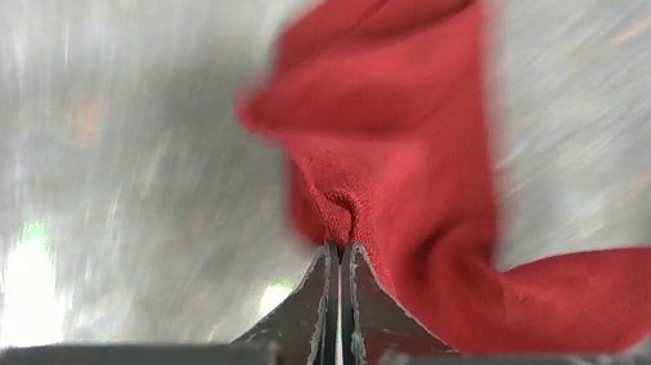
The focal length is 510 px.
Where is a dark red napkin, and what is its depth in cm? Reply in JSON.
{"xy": [372, 100], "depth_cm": 42.0}
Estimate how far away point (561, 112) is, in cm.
53.7
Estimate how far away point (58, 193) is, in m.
0.331
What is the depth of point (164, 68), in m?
0.363
